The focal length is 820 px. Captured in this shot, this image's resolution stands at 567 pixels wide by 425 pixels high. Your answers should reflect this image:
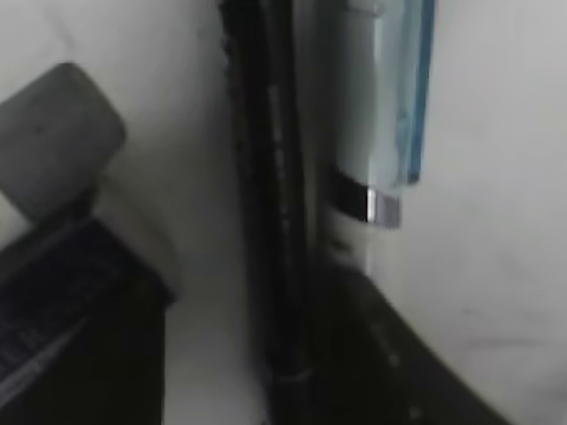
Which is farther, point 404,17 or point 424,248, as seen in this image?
point 424,248

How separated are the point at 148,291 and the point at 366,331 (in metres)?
0.030

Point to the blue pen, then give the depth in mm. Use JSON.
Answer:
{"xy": [374, 62], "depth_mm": 112}

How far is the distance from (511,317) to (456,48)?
0.160 ft

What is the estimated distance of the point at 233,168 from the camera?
0.121 meters

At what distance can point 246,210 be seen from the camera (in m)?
0.121

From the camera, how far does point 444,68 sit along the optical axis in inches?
4.74

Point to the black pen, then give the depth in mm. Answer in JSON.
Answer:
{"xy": [258, 161], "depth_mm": 114}

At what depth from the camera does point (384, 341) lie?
0.323ft

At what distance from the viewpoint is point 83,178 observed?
115 millimetres

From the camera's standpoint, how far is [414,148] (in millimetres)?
124

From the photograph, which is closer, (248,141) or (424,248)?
(248,141)

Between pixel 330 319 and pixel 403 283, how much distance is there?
1.04 inches

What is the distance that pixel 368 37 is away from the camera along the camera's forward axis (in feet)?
0.363

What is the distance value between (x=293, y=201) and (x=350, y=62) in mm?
21

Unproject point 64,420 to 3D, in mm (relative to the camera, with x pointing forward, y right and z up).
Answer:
(81, -21, -20)

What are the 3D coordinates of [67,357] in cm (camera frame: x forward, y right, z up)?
(9.3, -2.4, -1.6)

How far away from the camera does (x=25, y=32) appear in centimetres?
10.9
